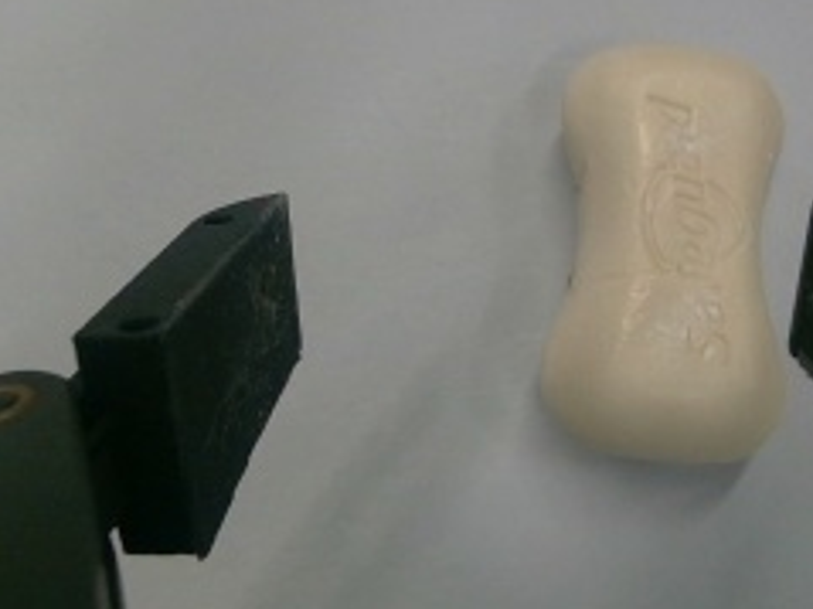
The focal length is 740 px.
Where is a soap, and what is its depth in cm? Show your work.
Pixel: (668, 253)
Edges: (663, 45), (663, 461)
Size in pixels = 461 - 45 = 416 px
True size ~ 9.0 cm
Distance from the camera = focal length * true size / size in pixels = 740 * 9.0 / 416 = 16.0 cm
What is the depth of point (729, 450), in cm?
14.6
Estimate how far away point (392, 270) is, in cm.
17.6
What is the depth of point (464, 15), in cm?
19.5
